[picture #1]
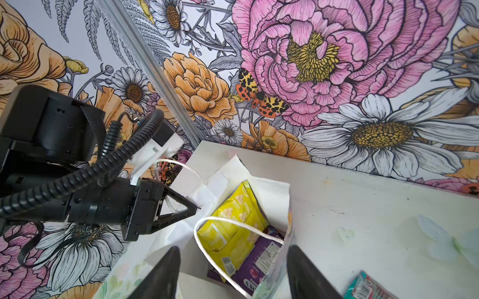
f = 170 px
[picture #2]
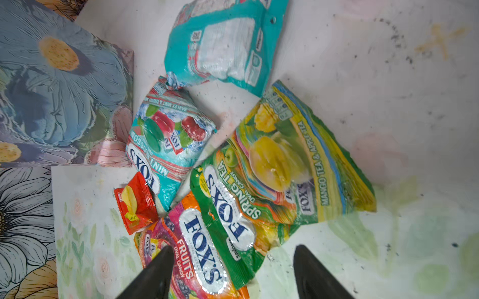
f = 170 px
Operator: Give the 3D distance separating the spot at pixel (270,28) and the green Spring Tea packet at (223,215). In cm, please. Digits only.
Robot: 18.3
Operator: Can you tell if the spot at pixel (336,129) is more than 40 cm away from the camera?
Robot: Nope
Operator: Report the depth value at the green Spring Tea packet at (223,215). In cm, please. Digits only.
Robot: 17.9
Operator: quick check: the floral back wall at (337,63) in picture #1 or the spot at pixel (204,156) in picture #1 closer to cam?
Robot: floral back wall at (337,63) in picture #1
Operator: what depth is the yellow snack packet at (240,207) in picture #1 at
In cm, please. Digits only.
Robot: 32.4
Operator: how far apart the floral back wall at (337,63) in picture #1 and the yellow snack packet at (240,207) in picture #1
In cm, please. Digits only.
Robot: 30.9
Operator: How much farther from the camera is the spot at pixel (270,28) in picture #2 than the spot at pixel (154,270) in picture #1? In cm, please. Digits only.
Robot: 10.1
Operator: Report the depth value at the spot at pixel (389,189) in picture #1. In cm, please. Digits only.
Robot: 43.5
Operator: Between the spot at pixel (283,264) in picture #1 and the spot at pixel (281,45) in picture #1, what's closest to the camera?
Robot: spot at pixel (283,264) in picture #1
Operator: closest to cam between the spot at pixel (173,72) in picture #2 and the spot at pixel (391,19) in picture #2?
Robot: spot at pixel (391,19) in picture #2
